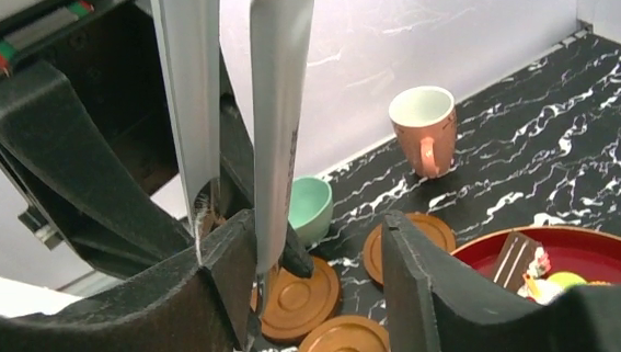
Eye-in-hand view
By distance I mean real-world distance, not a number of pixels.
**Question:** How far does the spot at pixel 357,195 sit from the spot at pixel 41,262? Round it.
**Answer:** 45 cm

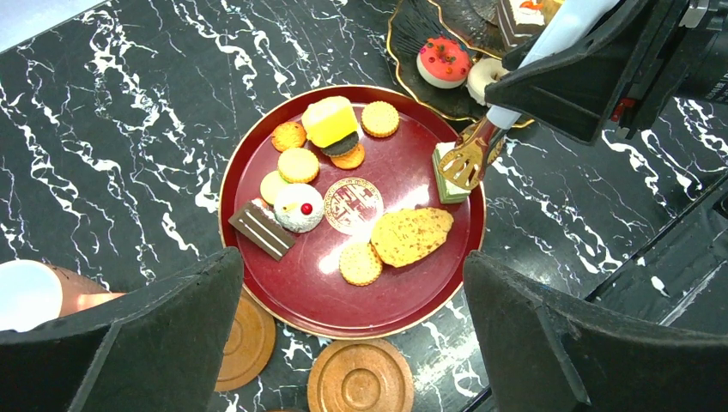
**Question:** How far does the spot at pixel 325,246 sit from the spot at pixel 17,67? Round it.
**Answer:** 48 cm

